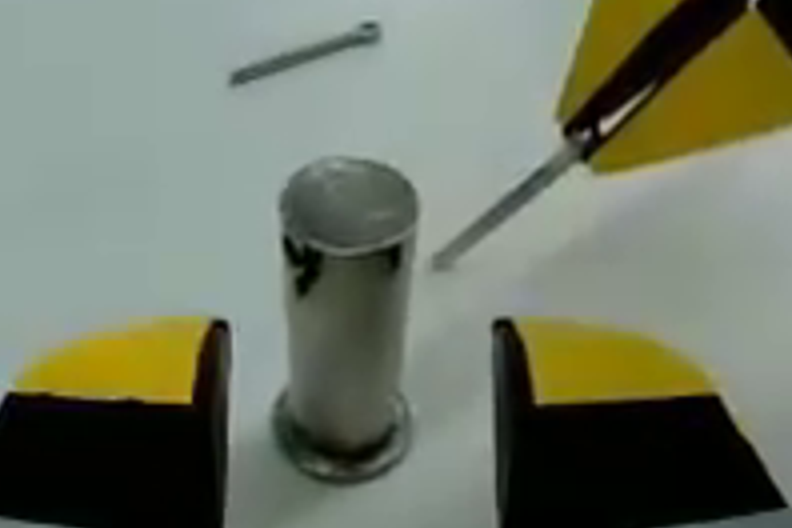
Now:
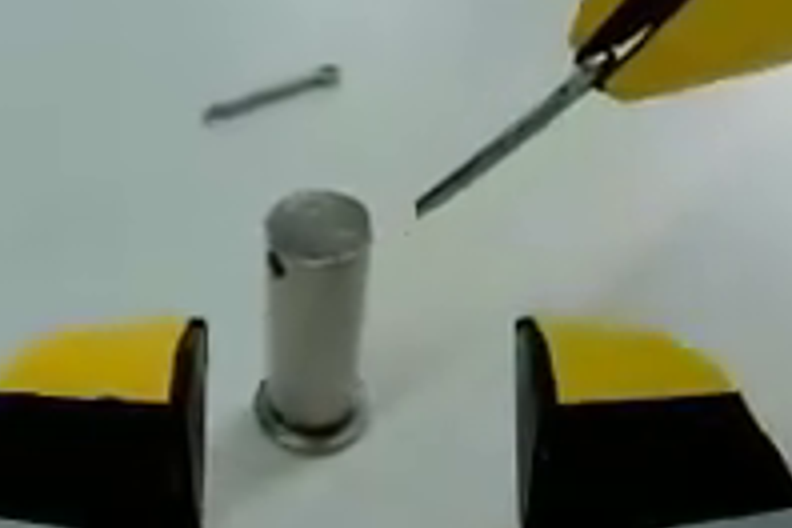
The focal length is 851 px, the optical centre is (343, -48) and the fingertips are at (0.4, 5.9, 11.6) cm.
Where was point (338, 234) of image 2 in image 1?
[371, 215]
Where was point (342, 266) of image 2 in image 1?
[379, 257]
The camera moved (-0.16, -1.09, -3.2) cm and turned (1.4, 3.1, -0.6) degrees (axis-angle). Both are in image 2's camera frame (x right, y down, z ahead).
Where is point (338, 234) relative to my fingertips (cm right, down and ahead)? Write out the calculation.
In image 1: (371, 215)
Lens distortion: too large to triangulate
Depth ≈ 14.7 cm
Right of the camera ≈ -0.1 cm
Down from the camera ≈ 5.1 cm
From the fingertips = (right, down, depth) − fingertips = (-0.1, 5.1, 14.7) − (0.4, 5.9, 11.6) = (-0.5, -0.8, 3.1) cm
Between the fingers? no
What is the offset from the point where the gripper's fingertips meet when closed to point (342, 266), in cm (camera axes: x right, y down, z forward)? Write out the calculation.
In image 1: (379, 257)
Lens distortion: too large to triangulate
Depth ≈ 14.3 cm
Right of the camera ≈ 0.0 cm
Down from the camera ≈ 5.5 cm
From the fingertips = (right, down, depth) − fingertips = (0.0, 5.5, 14.3) − (0.4, 5.9, 11.6) = (-0.4, -0.4, 2.7) cm
Between the fingers? no
